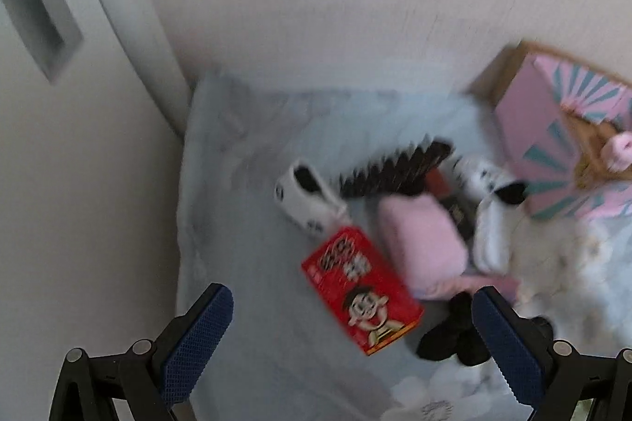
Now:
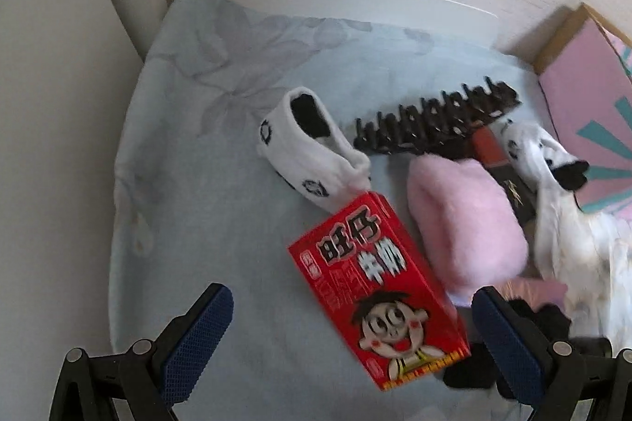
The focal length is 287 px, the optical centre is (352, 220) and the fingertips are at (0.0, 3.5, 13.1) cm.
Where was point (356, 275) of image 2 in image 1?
[342, 278]
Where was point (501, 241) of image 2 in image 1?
[443, 250]
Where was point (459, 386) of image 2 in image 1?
[429, 357]
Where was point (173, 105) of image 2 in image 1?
[210, 172]
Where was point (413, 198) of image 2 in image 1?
[381, 225]
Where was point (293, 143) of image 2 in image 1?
[298, 198]
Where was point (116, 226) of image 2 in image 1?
[181, 262]
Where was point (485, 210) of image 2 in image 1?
[429, 230]
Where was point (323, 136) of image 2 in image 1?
[317, 191]
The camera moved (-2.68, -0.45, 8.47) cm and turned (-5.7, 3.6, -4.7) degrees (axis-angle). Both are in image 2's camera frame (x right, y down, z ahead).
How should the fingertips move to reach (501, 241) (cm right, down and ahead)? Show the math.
In image 1: (443, 250)
Lens distortion: too large to triangulate
Depth ≈ 14.3 cm
Right of the camera ≈ 8.2 cm
Down from the camera ≈ 1.2 cm
From the fingertips = (right, down, depth) − fingertips = (8.2, 1.2, 14.3) − (0.0, 3.5, 13.1) = (8.2, -2.3, 1.2) cm
Would closing now pinch that exact spot? no
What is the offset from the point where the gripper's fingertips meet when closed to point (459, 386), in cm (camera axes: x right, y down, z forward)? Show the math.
In image 1: (429, 357)
Lens distortion: too large to triangulate
Depth ≈ 14.7 cm
Right of the camera ≈ 6.7 cm
Down from the camera ≈ 10.3 cm
From the fingertips = (right, down, depth) − fingertips = (6.7, 10.3, 14.7) − (0.0, 3.5, 13.1) = (6.7, 6.8, 1.6) cm
Would closing now pinch that exact spot? no
